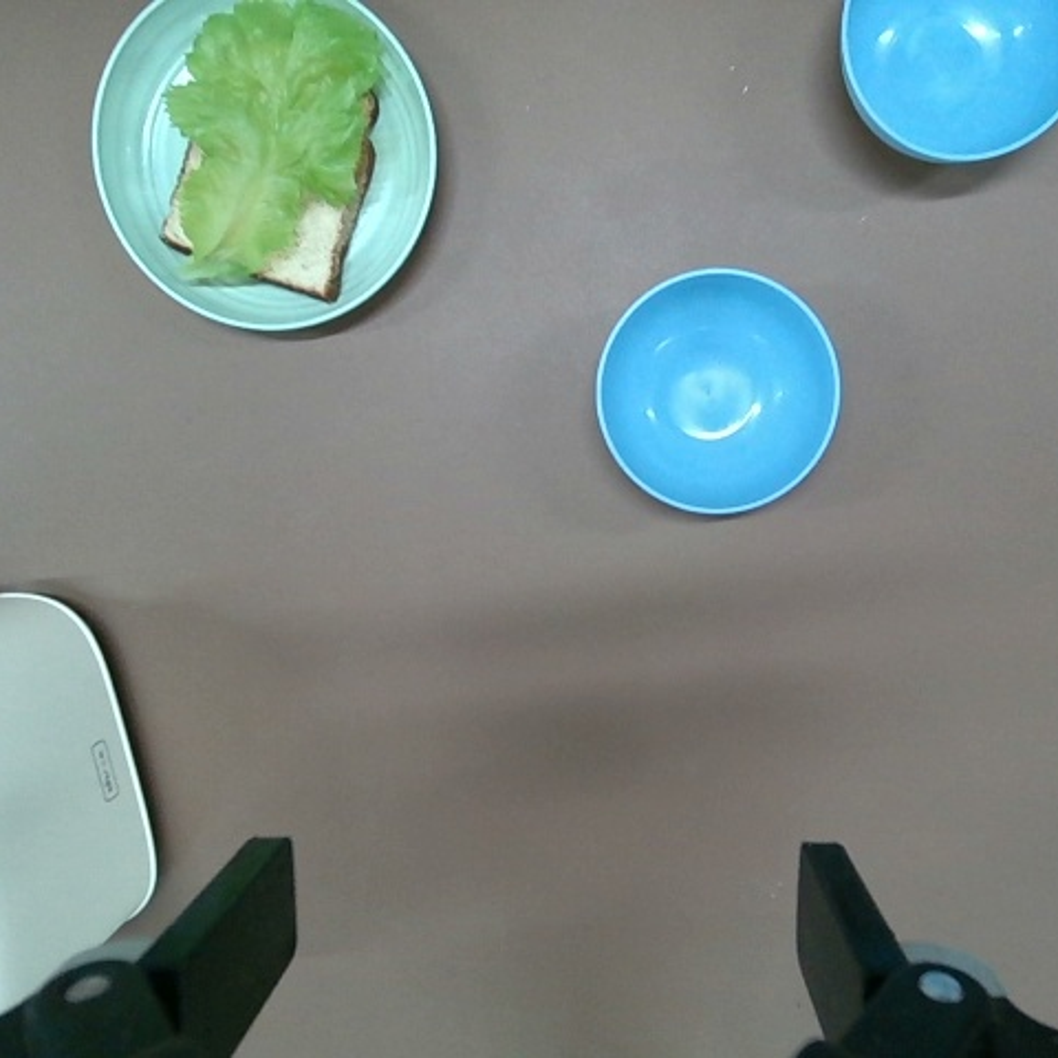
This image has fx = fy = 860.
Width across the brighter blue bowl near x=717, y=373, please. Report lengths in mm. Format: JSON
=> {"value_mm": 136}
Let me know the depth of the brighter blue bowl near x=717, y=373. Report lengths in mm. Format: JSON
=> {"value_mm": 508}
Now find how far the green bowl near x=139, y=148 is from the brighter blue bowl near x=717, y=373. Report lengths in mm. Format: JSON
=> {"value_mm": 367}
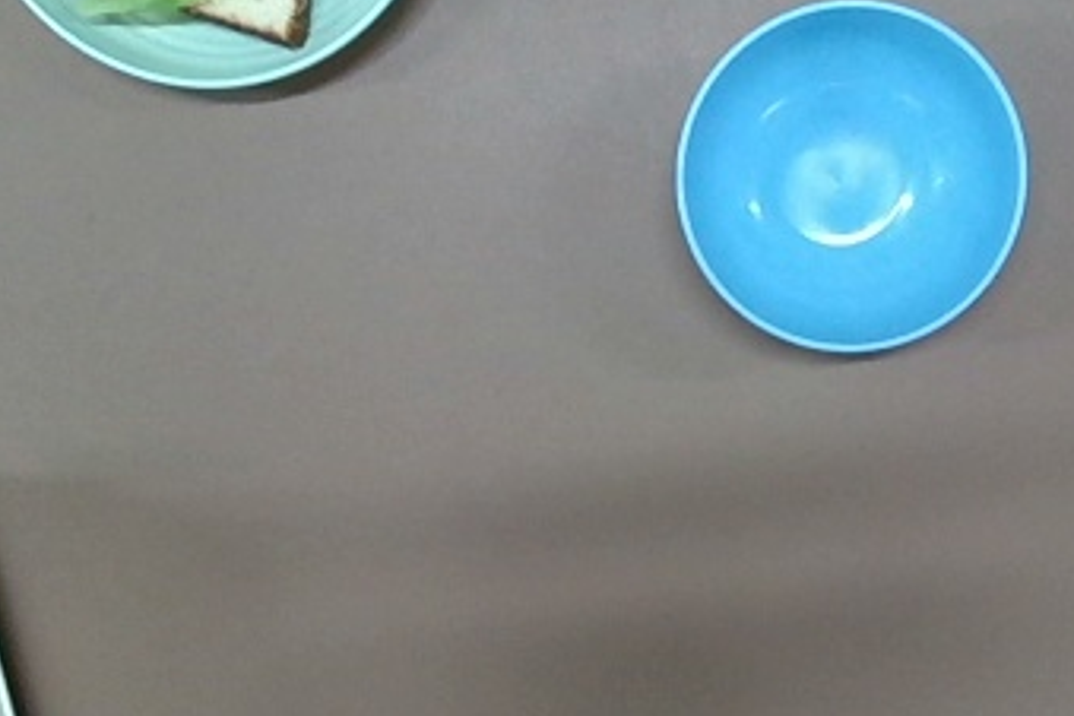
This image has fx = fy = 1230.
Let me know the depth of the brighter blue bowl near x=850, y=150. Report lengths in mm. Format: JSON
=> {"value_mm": 508}
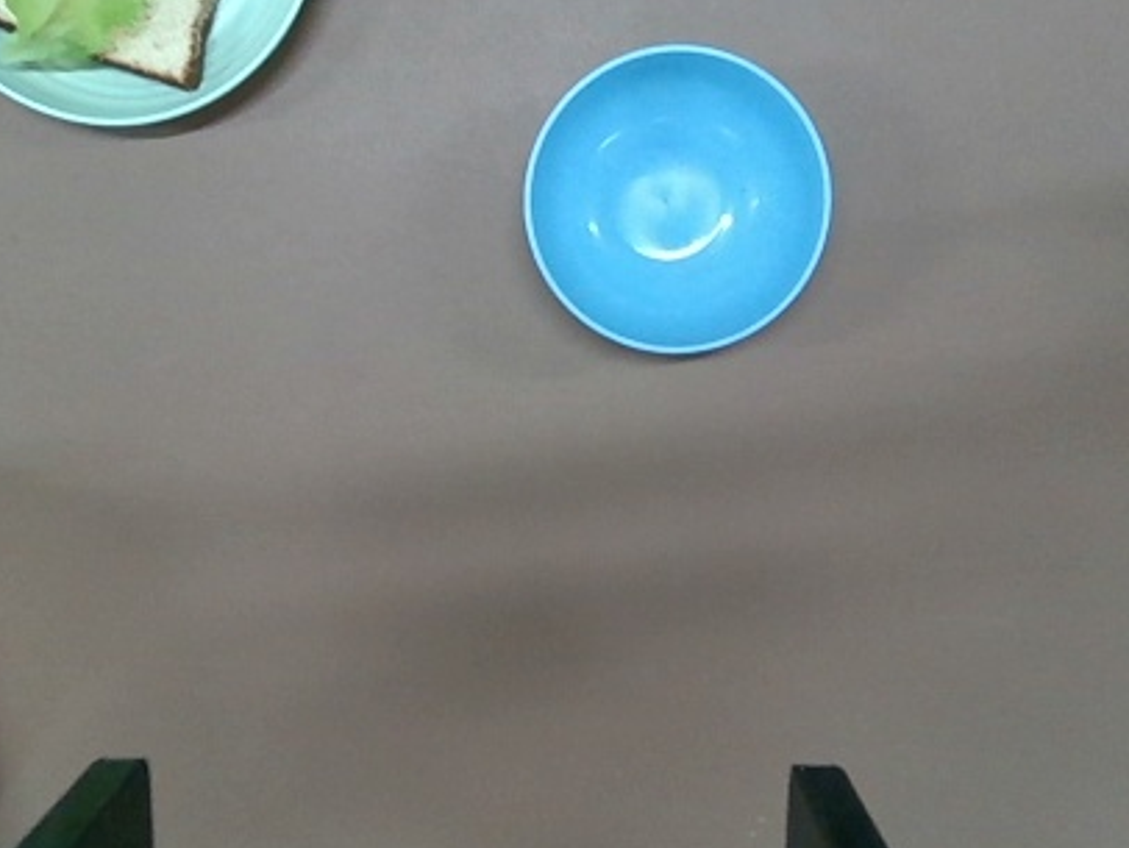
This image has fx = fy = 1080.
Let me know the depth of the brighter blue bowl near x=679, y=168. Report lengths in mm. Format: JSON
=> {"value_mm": 509}
